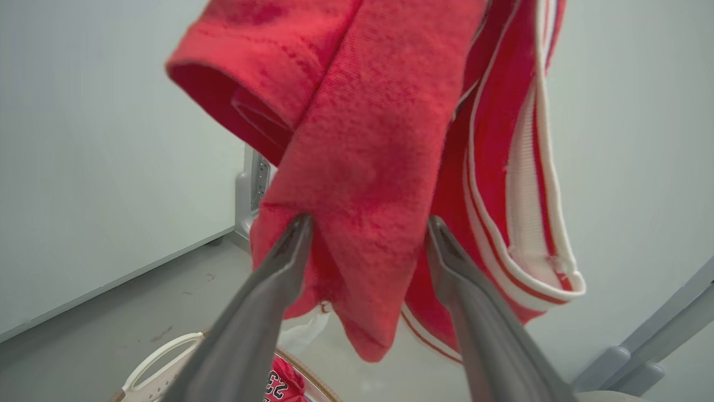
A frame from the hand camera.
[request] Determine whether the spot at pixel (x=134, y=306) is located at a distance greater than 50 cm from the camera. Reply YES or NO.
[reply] YES
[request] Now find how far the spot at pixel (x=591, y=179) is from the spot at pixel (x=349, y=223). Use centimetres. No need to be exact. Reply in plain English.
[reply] Around 57 cm, point to point.
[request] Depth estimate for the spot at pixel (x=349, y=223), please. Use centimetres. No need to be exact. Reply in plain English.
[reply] Depth: 10 cm.
